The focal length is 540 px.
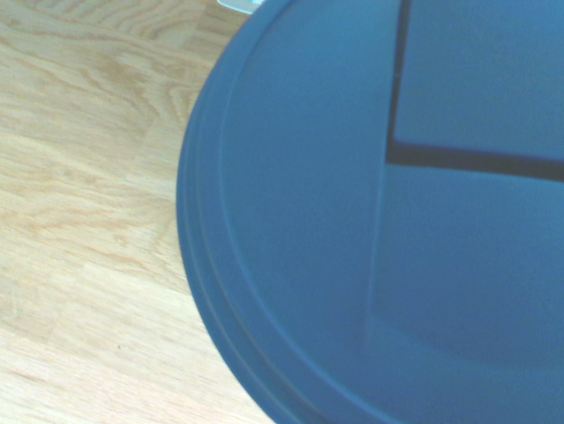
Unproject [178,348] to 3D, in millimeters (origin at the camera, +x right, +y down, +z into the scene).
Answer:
(-58, 76, 308)

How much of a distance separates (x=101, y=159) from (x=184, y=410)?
0.158 metres

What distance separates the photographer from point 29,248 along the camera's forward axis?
32.3 centimetres

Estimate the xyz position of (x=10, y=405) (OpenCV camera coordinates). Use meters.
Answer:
(-0.147, 0.104, 0.297)

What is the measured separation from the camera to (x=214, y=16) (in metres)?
0.373

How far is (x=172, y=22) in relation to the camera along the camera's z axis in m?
0.372

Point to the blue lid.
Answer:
[355,221]

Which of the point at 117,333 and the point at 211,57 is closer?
the point at 117,333

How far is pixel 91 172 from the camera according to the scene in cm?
33.7

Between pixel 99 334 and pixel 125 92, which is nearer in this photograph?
pixel 99 334

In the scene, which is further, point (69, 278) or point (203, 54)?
point (203, 54)

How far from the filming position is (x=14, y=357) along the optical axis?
0.999 ft

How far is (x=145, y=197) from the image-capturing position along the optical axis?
33.3cm

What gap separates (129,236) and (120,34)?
142 mm

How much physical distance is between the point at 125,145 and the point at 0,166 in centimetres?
7.6

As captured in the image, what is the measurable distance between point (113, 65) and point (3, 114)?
7.6cm

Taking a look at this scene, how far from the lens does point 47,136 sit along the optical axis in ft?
1.130

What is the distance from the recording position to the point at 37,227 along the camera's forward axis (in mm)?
327
